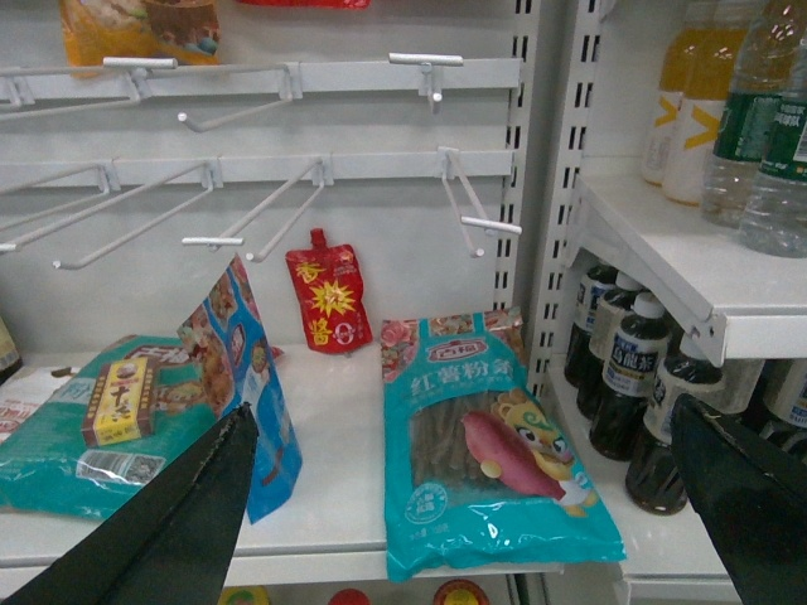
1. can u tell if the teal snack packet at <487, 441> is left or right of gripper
right
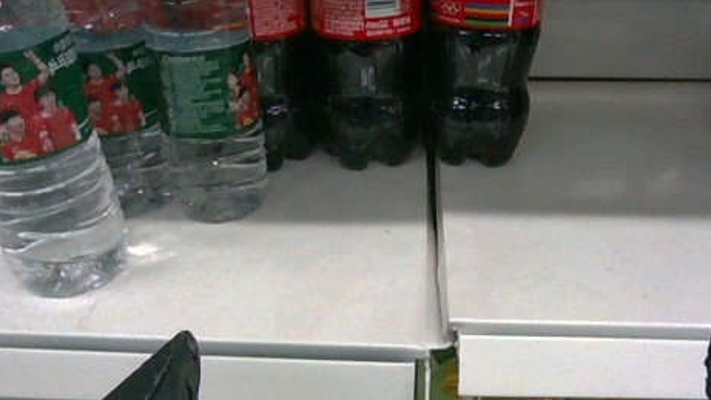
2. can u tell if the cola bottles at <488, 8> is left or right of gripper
right
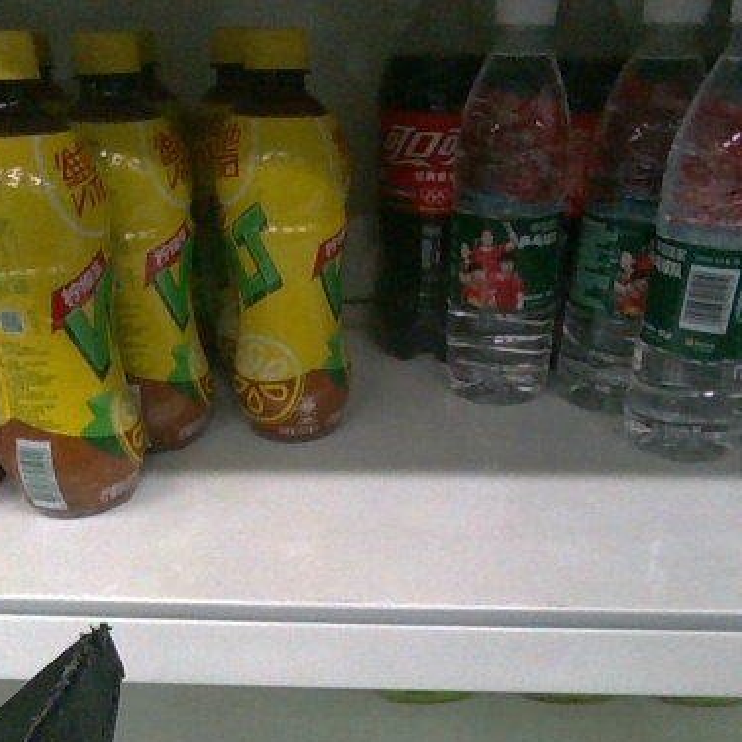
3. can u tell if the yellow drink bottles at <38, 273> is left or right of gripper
left
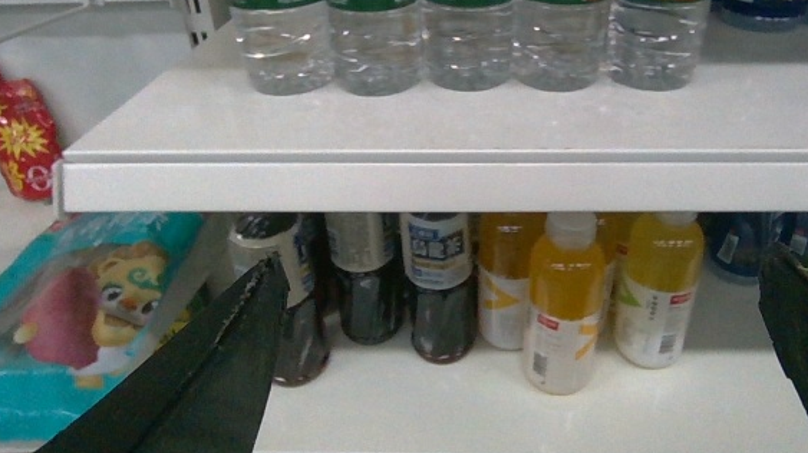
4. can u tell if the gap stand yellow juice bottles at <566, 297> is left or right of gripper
right
